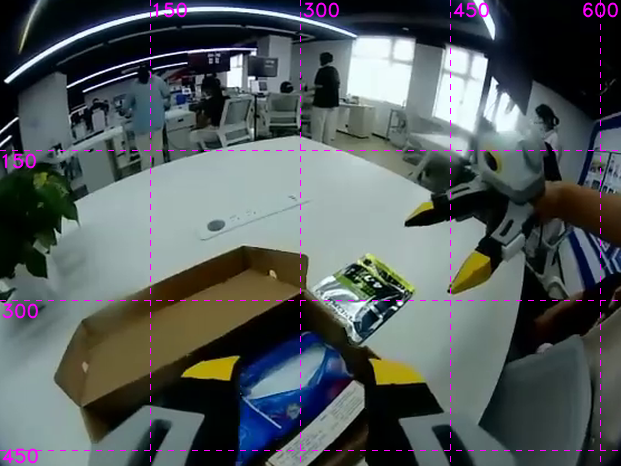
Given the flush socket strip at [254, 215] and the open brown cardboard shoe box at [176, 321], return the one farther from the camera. The flush socket strip
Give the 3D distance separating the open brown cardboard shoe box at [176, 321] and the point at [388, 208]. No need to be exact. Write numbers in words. Fifty-six centimetres
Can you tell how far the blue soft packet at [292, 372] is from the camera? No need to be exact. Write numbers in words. Twenty-one centimetres
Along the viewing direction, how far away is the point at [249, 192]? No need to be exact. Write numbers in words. Sixty-two centimetres
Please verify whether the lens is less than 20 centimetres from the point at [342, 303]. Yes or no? No
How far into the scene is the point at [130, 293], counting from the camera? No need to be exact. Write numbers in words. Thirty-one centimetres
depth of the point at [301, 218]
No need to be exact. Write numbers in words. Fifty-three centimetres
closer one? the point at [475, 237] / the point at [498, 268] The point at [498, 268]
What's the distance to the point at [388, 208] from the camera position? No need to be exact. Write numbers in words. Sixty-two centimetres
